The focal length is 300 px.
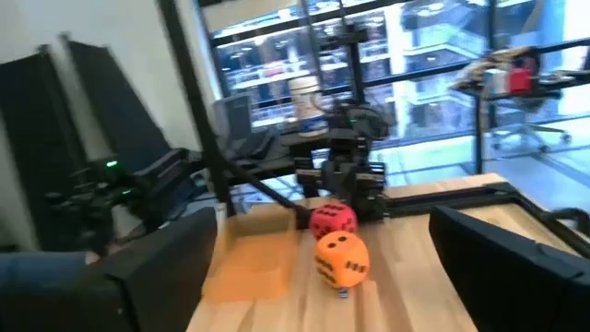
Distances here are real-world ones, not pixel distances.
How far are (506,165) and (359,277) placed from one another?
9.368 ft

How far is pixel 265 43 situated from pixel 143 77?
1400mm

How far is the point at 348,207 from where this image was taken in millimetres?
699

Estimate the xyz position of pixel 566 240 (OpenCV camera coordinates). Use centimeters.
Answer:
(50.1, 14.3, 55.5)

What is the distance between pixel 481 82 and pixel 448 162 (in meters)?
0.900

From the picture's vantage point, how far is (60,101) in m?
2.357

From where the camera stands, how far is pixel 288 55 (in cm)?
348.9

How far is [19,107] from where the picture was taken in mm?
2332

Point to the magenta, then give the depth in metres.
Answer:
(332, 221), 0.666 metres

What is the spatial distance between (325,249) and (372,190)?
0.503ft

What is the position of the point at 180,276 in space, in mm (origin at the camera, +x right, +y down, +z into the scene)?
(-33, 30, 79)

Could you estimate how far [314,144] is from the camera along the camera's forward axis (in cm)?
107.9

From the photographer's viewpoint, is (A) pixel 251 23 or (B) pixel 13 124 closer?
(B) pixel 13 124

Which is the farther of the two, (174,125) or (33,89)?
(174,125)

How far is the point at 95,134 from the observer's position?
2.566m

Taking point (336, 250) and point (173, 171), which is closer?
point (336, 250)

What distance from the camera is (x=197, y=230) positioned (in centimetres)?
8.9

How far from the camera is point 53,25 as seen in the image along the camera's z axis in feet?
7.703
